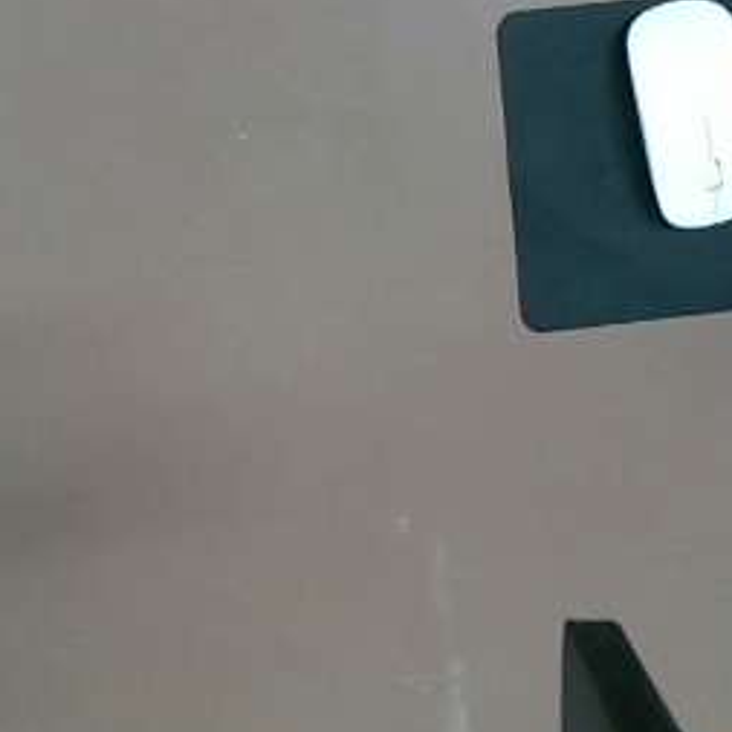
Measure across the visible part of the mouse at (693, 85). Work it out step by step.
Real span ≈ 11.0 cm
Edge pixels: (677, 2), (721, 221)
Span in pixels = √((721 − 677)² + (221 − 2)²) = 223 px
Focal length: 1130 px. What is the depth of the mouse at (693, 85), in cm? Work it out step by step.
Distance = focal length × real span ÷ span in pixels = 1130 × 11.0 ÷ 223 = 55.7 cm
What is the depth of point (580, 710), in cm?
13.9
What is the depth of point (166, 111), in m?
0.55
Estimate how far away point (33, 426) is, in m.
0.57
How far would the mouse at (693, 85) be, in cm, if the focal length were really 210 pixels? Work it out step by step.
Distance = focal length × real span ÷ span in pixels = 210 × 11.0 ÷ 223 = 10.4 cm
